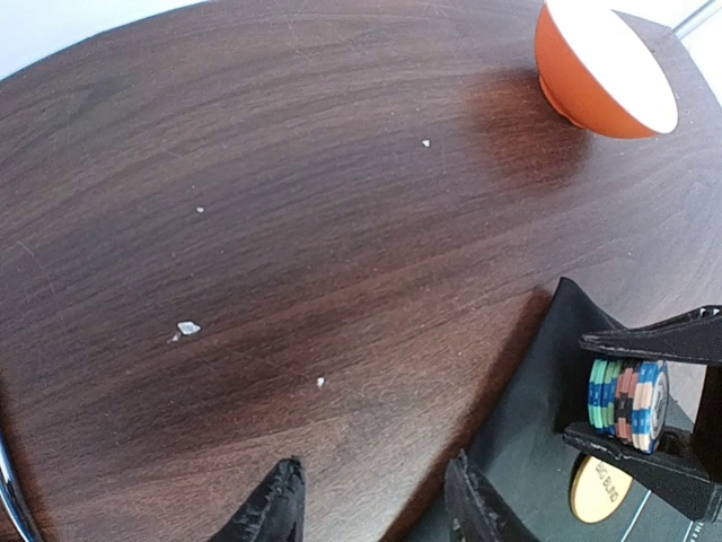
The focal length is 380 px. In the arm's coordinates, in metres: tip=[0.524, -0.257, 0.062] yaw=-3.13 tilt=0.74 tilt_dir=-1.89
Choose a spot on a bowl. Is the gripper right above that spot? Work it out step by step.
Bowl: pixel (602, 79)
Where the gripper would land: (341, 447)
Gap right in the image ≈ 0.124 m
Gap up in the image ≈ 0.171 m
Image right, in the arm's axes = (cos(yaw), sin(yaw)) = (cos(-3.13), sin(-3.13)) = (-1.000, -0.012)
Image up, in the arm's axes = (-sin(yaw), cos(yaw)) = (0.012, -1.000)
Move = gap right × image right + gap up × image up = 0.124 × (-1.000, -0.012) + 0.171 × (0.012, -1.000) = (-0.122, -0.172) m
Target = tip + move = (0.524, -0.257) + (-0.122, -0.172) = (0.402, -0.429) m
Distance to move = √((-0.122)² + (-0.172)²) = 0.211 m
Lined up (within 0.02 m)? 0.211 ≥ 0.02, so no
